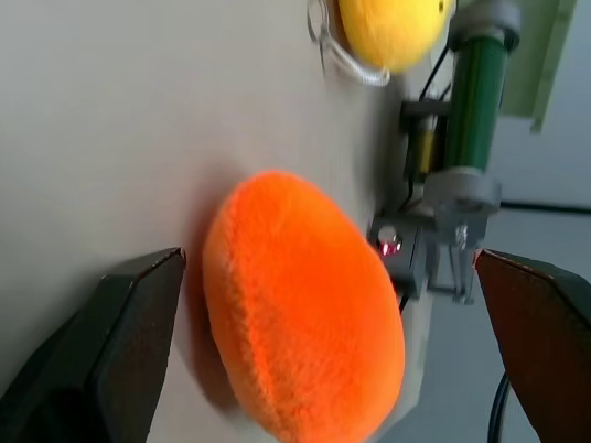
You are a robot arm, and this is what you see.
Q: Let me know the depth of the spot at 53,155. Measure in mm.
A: Approx. 72 millimeters.
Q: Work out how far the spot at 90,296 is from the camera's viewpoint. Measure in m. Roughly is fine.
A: Approx. 0.07 meters.
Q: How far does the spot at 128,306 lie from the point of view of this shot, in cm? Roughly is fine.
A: Approx. 7 centimeters.
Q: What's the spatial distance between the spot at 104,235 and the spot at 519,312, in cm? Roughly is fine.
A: Approx. 8 centimeters.
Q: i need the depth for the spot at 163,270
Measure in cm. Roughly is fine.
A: Approx. 9 centimeters.
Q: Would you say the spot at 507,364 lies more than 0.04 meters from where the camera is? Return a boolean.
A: True
